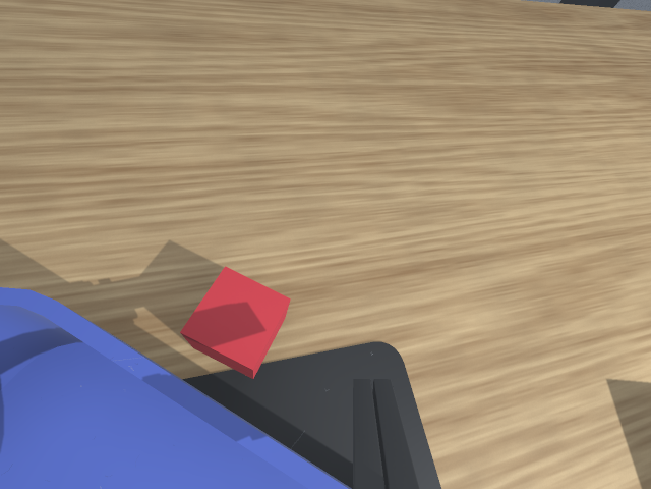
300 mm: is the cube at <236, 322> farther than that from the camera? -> No
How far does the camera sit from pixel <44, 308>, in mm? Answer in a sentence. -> Measured from the camera, pixel <44, 308> is 122 mm away.
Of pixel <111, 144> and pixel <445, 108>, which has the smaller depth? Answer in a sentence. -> Depth-wise, of pixel <111, 144> and pixel <445, 108>, the nearer is pixel <111, 144>.
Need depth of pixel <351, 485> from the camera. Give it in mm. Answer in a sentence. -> Measured from the camera, pixel <351, 485> is 173 mm away.
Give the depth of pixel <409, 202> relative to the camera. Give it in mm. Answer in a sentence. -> The distance from the camera to pixel <409, 202> is 268 mm.
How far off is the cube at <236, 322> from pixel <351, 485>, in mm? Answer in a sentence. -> A straight line from pixel <351, 485> to the cube at <236, 322> would be 103 mm long.
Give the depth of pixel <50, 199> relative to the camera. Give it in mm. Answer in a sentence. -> Relative to the camera, pixel <50, 199> sits at a depth of 215 mm.
